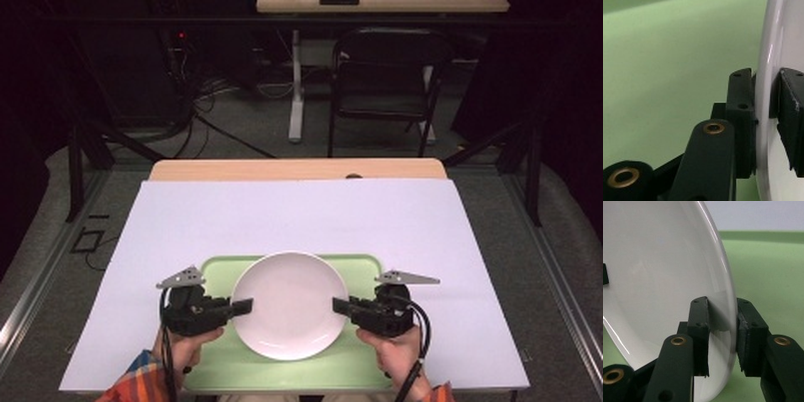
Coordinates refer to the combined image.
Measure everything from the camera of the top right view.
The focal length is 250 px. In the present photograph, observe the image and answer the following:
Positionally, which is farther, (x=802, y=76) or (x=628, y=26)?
(x=628, y=26)

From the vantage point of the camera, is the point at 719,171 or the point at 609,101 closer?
the point at 719,171

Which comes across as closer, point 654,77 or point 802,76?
point 802,76

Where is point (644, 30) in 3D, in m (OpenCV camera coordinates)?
(-0.045, -0.055, 0.208)

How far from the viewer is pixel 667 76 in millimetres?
193

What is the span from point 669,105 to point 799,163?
11.5 centimetres

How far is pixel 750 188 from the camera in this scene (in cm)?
16.7

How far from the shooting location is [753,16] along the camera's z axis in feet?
0.877

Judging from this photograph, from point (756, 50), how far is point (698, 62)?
0.066m

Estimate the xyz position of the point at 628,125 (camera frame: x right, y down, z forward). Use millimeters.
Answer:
(-45, 15, 166)

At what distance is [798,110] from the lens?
7.6cm

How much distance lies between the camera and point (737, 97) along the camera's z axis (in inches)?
3.50

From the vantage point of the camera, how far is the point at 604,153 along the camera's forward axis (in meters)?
0.154

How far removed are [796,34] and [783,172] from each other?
81 mm

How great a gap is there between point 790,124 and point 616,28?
0.531ft

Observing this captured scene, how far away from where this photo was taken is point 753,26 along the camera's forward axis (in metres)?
0.258

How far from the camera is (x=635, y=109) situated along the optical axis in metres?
0.172

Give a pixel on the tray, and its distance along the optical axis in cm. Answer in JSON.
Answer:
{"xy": [618, 77], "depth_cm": 18.1}
